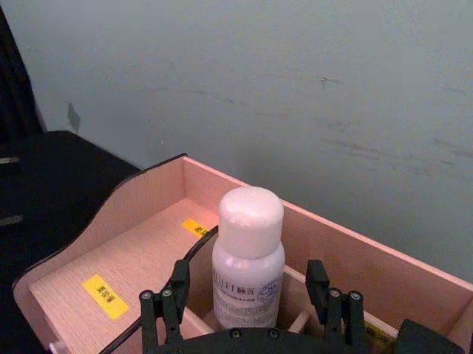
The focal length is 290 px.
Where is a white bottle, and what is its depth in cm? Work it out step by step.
Pixel: (248, 257)
Edge pixels: (212, 257), (284, 256)
Size in pixels = √((284 - 212)² + (257 - 256)²) = 72 px
True size ≈ 4.2 cm
Depth = focal length × true size / size in pixels = 290 × 4.2 / 72 = 16.9 cm
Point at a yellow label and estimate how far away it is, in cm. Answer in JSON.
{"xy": [100, 291], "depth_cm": 23.2}
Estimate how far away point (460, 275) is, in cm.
27.2
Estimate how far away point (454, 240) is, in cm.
26.3
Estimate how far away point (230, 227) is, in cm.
15.1
